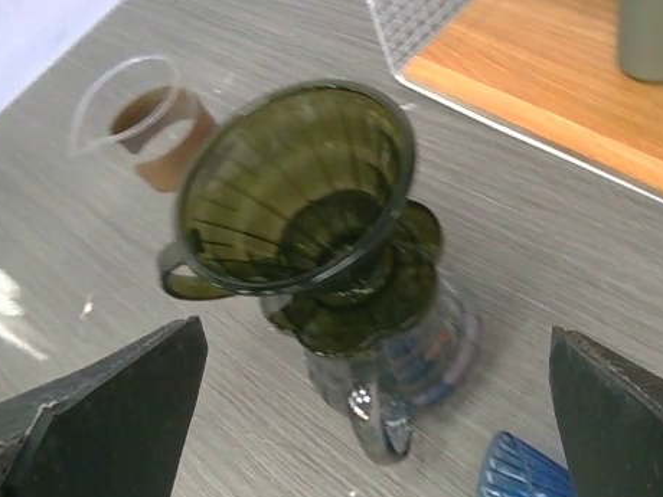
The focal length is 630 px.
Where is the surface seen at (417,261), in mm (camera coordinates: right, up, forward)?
(41, -6, 291)

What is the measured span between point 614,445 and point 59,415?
88 mm

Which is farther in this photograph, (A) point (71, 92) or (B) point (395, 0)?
(A) point (71, 92)

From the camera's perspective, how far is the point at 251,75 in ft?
1.922

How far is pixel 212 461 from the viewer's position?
393mm

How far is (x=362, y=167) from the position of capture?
28.8cm

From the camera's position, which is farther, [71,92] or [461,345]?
[71,92]

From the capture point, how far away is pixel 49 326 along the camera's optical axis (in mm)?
509

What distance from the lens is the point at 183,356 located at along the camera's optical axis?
139 mm

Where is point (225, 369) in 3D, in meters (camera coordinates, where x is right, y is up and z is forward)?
(-0.070, -0.082, 0.426)

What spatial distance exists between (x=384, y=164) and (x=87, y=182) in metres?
0.401

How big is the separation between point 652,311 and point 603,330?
0.029 meters

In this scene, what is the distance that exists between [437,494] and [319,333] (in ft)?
0.403

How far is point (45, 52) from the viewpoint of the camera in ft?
2.475

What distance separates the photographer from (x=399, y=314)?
0.926ft

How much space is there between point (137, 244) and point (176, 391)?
0.408 m

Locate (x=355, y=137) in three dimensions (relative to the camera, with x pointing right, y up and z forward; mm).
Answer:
(11, 49, 281)

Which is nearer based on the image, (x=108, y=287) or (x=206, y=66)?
(x=108, y=287)

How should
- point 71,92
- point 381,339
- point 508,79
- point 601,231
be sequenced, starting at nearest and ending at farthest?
1. point 381,339
2. point 601,231
3. point 508,79
4. point 71,92

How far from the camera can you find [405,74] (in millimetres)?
498

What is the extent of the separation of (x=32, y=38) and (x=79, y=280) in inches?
15.14

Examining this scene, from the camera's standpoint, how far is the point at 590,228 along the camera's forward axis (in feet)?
1.250

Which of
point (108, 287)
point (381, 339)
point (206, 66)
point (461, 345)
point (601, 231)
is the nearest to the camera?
point (381, 339)
